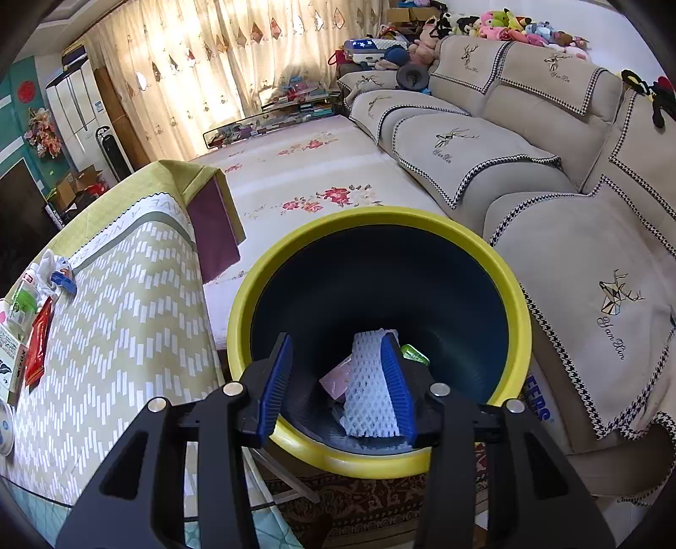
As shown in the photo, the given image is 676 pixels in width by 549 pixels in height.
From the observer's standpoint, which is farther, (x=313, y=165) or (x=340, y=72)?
(x=340, y=72)

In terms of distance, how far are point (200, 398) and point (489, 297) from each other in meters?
0.243

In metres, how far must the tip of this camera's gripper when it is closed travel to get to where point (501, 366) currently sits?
0.134

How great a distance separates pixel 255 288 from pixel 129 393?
0.137 meters

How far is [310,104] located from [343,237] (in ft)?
7.762

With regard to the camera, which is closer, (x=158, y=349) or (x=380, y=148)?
(x=158, y=349)

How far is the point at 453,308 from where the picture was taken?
0.842 feet

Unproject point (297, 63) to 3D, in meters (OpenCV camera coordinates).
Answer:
(-0.376, -2.128, 1.926)

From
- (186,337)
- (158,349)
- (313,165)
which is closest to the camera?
(158,349)

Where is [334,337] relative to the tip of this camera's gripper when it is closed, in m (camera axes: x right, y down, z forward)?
(-0.002, 0.040, 0.195)

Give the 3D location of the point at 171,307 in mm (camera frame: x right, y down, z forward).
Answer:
(-134, 25, 182)

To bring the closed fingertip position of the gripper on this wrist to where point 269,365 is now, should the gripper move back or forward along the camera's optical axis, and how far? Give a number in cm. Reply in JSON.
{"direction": "back", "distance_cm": 3.8}

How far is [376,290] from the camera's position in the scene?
300mm

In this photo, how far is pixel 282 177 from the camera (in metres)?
1.344

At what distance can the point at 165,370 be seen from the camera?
0.454 feet

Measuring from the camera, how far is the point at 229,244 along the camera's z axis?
565 mm

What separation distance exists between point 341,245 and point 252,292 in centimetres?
10.4

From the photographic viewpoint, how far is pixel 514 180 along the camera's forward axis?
633mm

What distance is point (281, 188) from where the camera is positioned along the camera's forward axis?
4.153 ft

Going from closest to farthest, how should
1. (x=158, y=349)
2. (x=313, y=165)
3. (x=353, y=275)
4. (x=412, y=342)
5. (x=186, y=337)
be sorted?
(x=158, y=349) → (x=186, y=337) → (x=353, y=275) → (x=412, y=342) → (x=313, y=165)

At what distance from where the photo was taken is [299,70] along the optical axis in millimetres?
1999

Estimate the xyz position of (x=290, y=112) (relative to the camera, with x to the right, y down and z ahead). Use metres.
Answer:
(-0.416, -1.520, 2.043)

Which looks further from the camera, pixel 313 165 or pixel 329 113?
pixel 329 113

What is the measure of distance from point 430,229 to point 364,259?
0.078 meters

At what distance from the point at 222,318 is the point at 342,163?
1.034 meters

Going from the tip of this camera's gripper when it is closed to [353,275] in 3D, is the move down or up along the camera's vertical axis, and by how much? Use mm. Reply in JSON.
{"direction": "up", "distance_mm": 39}

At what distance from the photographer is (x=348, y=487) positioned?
0.578 meters
